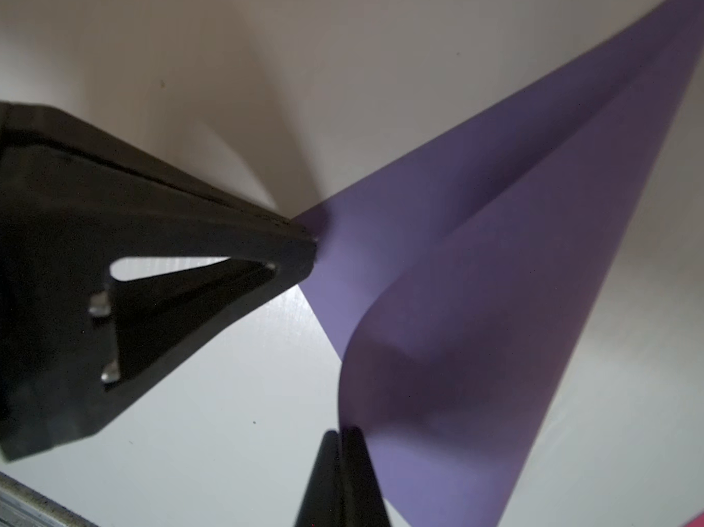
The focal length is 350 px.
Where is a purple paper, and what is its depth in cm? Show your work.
Position in the image: (415, 244)
Opposite edges: (385, 167), (609, 263)
Apparent size = √((609 − 385)² + (263 − 167)²) = 244 px
True size ≈ 7.3 cm
Distance = focal length × true size ÷ apparent size = 350 × 7.3 ÷ 244 = 10.5 cm
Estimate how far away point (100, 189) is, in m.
0.068
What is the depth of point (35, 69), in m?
0.132
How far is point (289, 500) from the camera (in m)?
0.179
